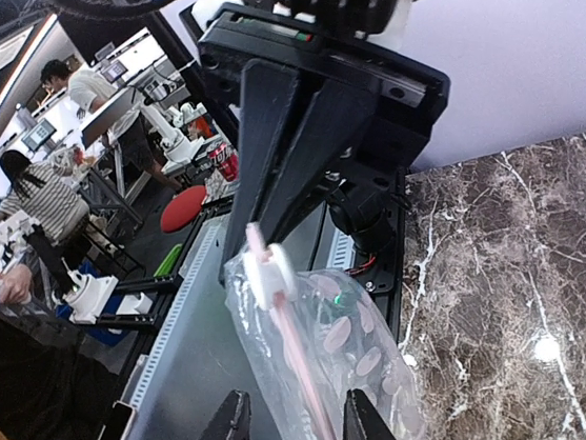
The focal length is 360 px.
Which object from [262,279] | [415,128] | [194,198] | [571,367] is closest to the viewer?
[262,279]

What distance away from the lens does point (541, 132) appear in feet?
1.76

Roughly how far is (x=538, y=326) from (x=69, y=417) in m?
1.04

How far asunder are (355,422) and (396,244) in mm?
485

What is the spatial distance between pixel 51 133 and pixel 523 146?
11.352 feet

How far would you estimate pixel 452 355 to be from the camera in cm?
37.8

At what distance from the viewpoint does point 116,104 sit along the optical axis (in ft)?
2.51

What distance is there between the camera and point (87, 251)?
2708mm

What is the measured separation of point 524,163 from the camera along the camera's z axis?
0.52 m

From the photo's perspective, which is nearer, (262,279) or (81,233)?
(262,279)

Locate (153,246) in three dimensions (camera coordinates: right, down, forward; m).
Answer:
(-1.133, 0.216, 2.768)

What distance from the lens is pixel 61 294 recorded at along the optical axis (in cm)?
82.6

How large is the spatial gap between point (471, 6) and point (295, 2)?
0.53 metres

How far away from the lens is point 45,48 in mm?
3421

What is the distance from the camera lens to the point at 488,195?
516mm

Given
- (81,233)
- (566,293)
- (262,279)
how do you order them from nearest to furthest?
(262,279) → (566,293) → (81,233)

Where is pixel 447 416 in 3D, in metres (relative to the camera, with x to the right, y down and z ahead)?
(0.169, 0.215, 0.330)

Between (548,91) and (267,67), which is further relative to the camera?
(548,91)

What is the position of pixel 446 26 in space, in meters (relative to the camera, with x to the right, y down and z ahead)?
(0.241, -0.305, 0.477)

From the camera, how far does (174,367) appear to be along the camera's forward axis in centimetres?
60.6

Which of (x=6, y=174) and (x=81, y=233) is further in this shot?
(x=81, y=233)

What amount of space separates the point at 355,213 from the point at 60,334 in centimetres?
328.8

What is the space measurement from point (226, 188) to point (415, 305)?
0.67 m
